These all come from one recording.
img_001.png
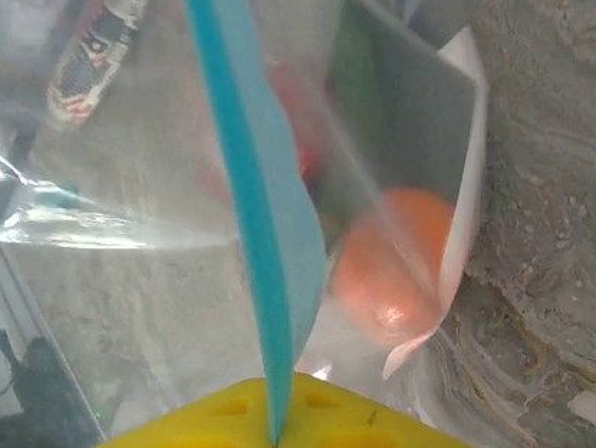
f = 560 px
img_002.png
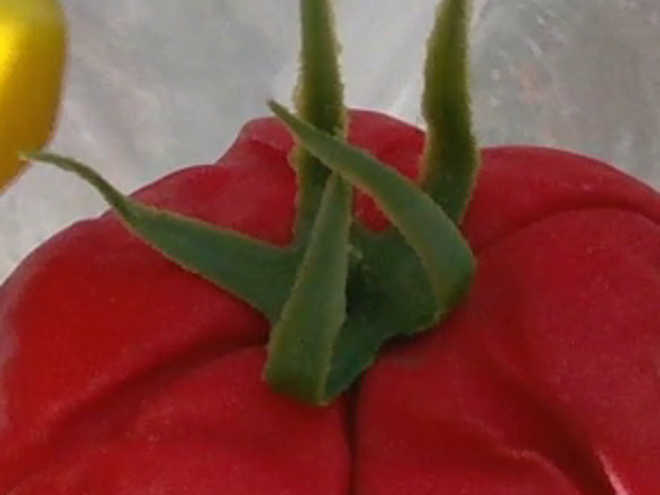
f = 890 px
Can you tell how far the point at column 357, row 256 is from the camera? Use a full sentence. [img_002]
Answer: Looking through the camera, the point at column 357, row 256 is about 7.3 centimetres away.
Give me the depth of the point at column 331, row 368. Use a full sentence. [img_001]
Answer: The scene depth at the point at column 331, row 368 is 32.8 centimetres.
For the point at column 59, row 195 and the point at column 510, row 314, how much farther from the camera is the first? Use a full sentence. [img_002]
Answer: The depth of the point at column 59, row 195 exceeds that of the point at column 510, row 314 by 22.3 centimetres.
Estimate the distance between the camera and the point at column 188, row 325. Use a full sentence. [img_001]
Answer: The photo places the point at column 188, row 325 at a depth of 41.2 centimetres.
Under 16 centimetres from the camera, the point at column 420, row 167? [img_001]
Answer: Nope.
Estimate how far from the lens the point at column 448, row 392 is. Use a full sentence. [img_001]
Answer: The point at column 448, row 392 has a depth from the camera of 28.9 centimetres.
